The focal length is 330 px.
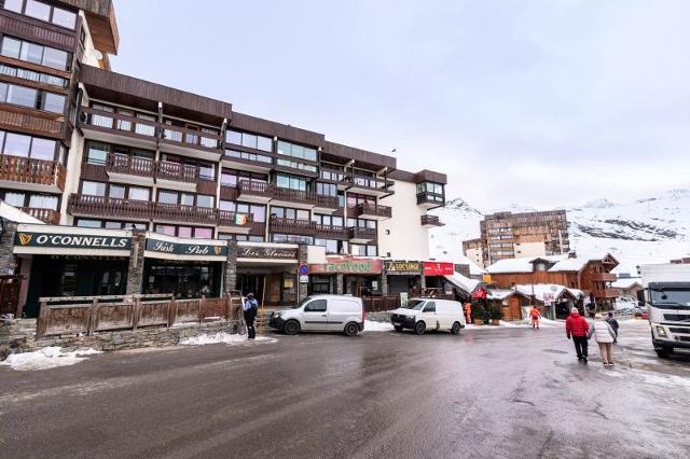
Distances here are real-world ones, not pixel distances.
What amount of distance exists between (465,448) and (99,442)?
502cm

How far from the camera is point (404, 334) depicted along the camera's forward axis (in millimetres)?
18500

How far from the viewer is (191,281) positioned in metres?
23.2

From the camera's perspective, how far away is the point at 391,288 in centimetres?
3328

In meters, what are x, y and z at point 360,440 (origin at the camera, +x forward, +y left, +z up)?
(4.74, -0.23, -3.05)

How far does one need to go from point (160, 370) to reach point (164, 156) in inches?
823

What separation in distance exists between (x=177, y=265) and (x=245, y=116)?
1386 cm

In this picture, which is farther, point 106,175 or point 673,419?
point 106,175

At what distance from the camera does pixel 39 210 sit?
62.6ft

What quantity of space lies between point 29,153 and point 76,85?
546 centimetres

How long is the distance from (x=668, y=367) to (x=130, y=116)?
103 ft

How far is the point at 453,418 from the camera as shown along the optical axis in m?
5.71

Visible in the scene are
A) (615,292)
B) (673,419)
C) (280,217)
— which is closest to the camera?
(673,419)

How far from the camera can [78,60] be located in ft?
69.5

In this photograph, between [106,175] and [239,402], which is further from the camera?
[106,175]

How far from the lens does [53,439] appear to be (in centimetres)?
454

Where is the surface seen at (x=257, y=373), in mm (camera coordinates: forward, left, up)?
(8430, 2257, -3697)

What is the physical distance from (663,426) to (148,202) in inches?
1047

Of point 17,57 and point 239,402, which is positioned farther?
point 17,57

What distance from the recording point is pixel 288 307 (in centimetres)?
2373

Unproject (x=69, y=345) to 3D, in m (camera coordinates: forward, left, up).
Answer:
(10.36, 8.70, -3.66)

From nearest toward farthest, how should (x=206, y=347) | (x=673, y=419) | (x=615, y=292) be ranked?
(x=673, y=419) < (x=206, y=347) < (x=615, y=292)

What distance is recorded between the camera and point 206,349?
1171 centimetres
